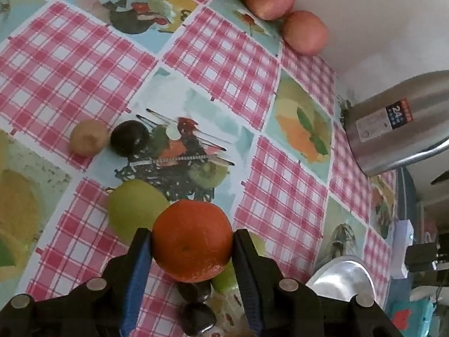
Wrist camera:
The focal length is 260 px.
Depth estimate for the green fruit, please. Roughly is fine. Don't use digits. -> One hundred fifty millimetres
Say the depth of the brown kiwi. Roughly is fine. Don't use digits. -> One hundred sixty-two millimetres
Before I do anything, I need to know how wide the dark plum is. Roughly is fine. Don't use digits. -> Twenty-nine millimetres
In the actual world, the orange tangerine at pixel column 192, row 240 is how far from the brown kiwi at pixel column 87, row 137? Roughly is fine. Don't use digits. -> One hundred one millimetres
